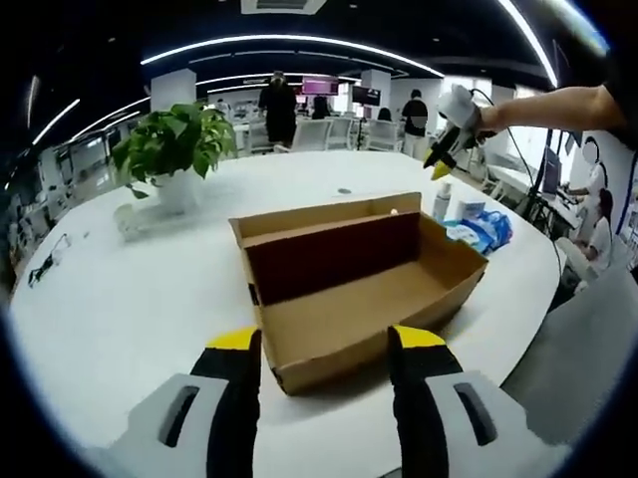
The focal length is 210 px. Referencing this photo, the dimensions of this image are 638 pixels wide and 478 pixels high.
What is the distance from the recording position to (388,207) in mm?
419

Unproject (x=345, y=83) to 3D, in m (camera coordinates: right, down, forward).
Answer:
(0.597, -4.875, 5.372)

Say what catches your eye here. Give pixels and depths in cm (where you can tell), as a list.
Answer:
- table (120,298)
- cardboard shoe box (349,290): 30.0 cm
- potted plant (174,149): 34.7 cm
- small clear bottle (442,199)

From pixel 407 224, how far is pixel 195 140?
0.492 meters

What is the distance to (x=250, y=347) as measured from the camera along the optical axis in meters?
0.086

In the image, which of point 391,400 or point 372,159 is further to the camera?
point 372,159

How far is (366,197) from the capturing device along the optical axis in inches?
23.10

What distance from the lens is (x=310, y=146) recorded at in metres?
2.111

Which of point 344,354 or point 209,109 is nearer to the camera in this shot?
point 344,354

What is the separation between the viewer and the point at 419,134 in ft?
10.009

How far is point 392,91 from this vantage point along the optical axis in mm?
5551

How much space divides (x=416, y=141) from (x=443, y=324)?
12.170 feet

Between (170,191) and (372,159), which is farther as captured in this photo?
(372,159)

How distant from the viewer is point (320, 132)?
2.054 metres

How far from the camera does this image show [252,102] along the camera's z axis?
5074mm

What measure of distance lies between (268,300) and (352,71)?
7244 mm

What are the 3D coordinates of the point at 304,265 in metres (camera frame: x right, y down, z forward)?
(-0.030, 0.039, 0.282)

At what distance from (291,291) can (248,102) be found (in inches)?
262.50
